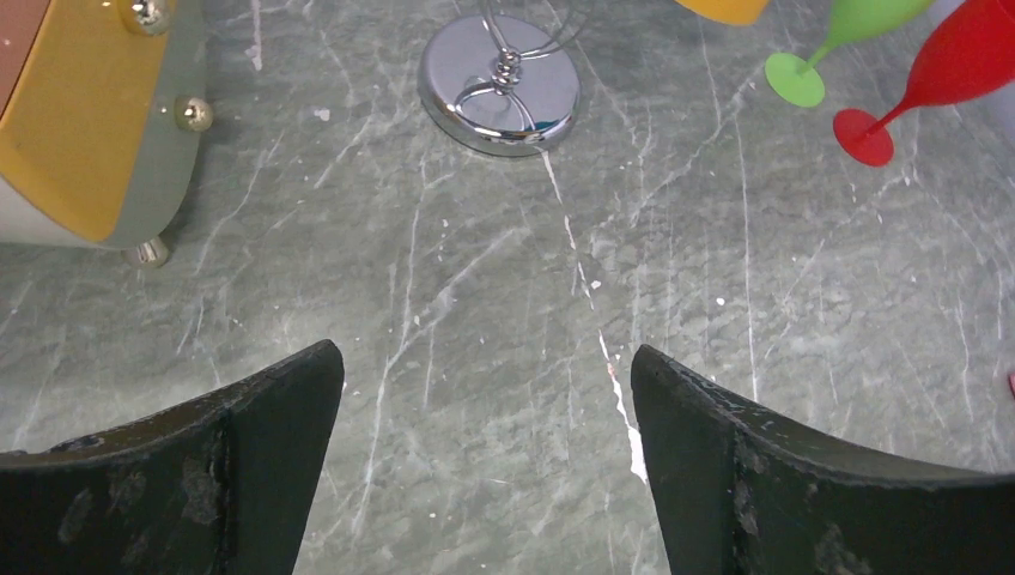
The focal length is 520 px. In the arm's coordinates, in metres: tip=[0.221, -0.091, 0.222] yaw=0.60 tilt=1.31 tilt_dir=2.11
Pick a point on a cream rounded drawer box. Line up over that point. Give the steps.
Cream rounded drawer box: pixel (103, 108)
Spot straight below the gripper: (419, 442)
Offset right in the image ≈ -0.170 m
Offset up in the image ≈ 0.129 m
Image right, in the arm's axes = (cos(yaw), sin(yaw)) = (cos(0.60), sin(0.60)) = (0.825, 0.565)
Image up, in the arm's axes = (-sin(yaw), cos(yaw)) = (-0.565, 0.825)
Move = offset right × image right + offset up × image up = -0.170 × (0.825, 0.565) + 0.129 × (-0.565, 0.825) = (-0.213, 0.010) m
Target = tip + move = (0.221, -0.091) + (-0.213, 0.010) = (0.008, -0.081) m
Length of the move = √((-0.213)² + 0.010²) = 0.213 m
Lined up before moving (within 0.02 m)? 0.213 ≥ 0.02, so no
